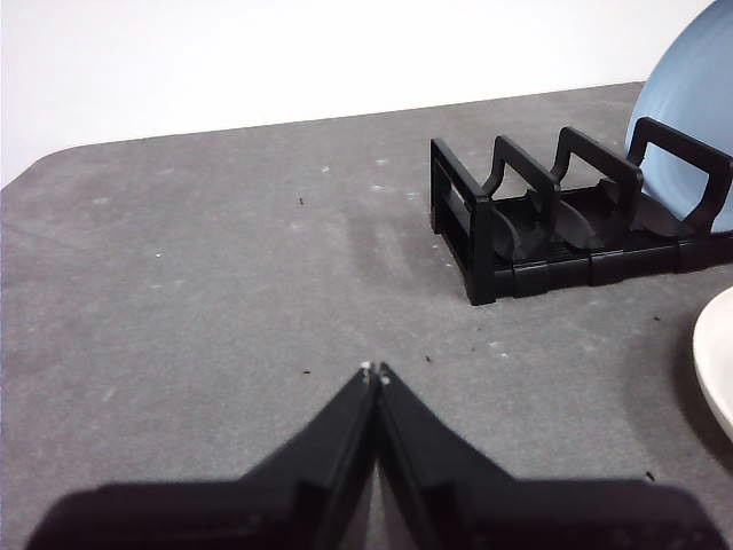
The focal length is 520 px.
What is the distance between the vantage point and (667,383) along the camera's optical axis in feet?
0.917

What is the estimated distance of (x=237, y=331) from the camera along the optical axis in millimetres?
342

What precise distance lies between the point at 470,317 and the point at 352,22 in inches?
20.57

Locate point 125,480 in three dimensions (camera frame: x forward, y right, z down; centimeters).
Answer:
(25.2, -12.0, 9.9)

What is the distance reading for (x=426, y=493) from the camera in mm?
70

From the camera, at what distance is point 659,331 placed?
315 millimetres

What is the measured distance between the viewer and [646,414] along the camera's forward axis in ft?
0.864

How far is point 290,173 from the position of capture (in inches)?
22.56

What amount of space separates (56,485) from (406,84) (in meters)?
0.658

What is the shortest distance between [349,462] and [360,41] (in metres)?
0.718

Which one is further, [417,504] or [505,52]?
[505,52]

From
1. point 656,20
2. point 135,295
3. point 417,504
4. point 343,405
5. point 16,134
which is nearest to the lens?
point 417,504

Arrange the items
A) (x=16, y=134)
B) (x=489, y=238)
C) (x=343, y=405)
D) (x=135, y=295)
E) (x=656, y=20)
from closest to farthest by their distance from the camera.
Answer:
(x=343, y=405) < (x=489, y=238) < (x=135, y=295) < (x=16, y=134) < (x=656, y=20)

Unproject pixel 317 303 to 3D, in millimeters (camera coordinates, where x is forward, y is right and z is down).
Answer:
(363, -40, 19)

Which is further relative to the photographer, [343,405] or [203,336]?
[203,336]

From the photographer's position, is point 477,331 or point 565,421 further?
point 477,331

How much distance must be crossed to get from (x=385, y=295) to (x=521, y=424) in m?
0.138

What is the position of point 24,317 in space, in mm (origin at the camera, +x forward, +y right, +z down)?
(371, -249, 30)

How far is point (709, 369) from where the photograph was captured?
252 mm

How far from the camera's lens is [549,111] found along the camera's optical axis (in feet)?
2.295

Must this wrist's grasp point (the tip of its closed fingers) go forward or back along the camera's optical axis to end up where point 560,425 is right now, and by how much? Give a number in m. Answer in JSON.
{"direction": "forward", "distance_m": 0.128}

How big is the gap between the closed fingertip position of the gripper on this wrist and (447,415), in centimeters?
15.1

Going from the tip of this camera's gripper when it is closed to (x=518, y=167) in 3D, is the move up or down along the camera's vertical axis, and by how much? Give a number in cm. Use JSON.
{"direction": "up", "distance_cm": 10.5}

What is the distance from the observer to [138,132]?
72.6cm

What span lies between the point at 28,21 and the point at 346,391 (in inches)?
29.75

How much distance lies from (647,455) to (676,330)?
104 mm

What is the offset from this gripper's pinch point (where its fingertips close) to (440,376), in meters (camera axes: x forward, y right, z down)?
(0.163, 0.037, 0.030)
